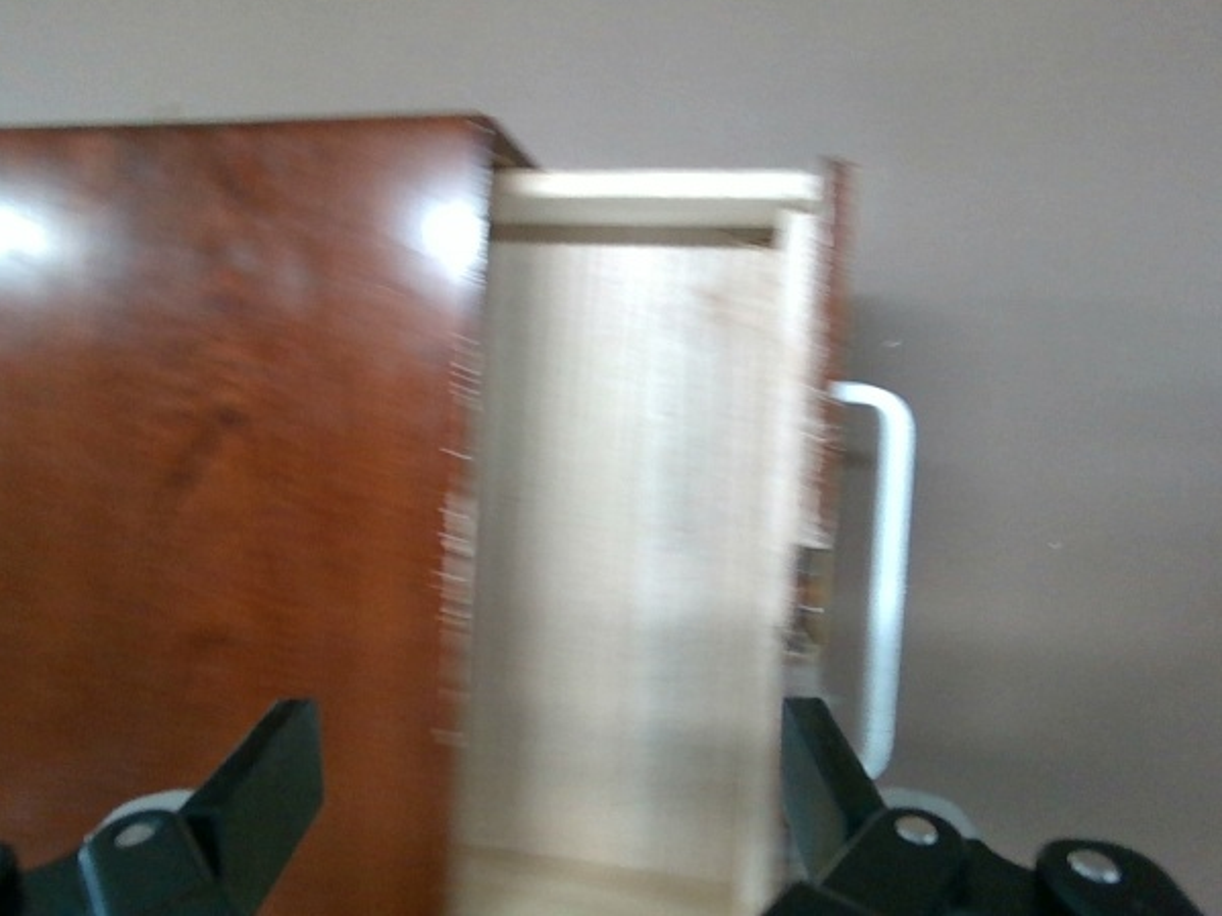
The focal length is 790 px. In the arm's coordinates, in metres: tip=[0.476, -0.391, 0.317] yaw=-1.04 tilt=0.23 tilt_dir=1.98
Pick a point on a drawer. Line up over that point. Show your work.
Drawer: pixel (631, 551)
Spot straight below the gripper: (647, 555)
Gap right in the picture: about -0.006 m
Gap up in the picture: about 0.001 m
Picture right, in the arm's axes = (cos(yaw), sin(yaw)) = (cos(-1.04), sin(-1.04)) = (0.506, -0.862)
Picture up, in the arm's axes = (-sin(yaw), cos(yaw)) = (0.862, 0.506)
Move = gap right * picture right + gap up * picture up = -0.006 * (0.506, -0.862) + 0.001 * (0.862, 0.506) = (-0.002, 0.006) m
New position = tip + move = (0.476, -0.391) + (-0.002, 0.006) = (0.474, -0.385) m
Distance to move = sqrt((-0.002)^2 + 0.006^2) = 0.006 m
Lined up to begin with (within 0.02 m)? 0.006 < 0.02, so yes
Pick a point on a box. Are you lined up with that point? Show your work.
Box: pixel (205, 490)
Spot straight below the gripper: (647, 555)
Gap right in the picture: about -0.167 m
Gap up in the picture: about 0.033 m
Picture right, in the arm's axes = (cos(yaw), sin(yaw)) = (cos(-1.04), sin(-1.04)) = (0.506, -0.862)
Picture up, in the arm's axes = (-sin(yaw), cos(yaw)) = (0.862, 0.506)
Move = gap right * picture right + gap up * picture up = -0.167 * (0.506, -0.862) + 0.033 * (0.862, 0.506) = (-0.056, 0.161) m
New position = tip + move = (0.476, -0.391) + (-0.056, 0.161) = (0.420, -0.230) m
Distance to move = sqrt((-0.056)^2 + 0.161^2) = 0.170 m
Lined up (within 0.02 m)? 0.170 >= 0.02, so no
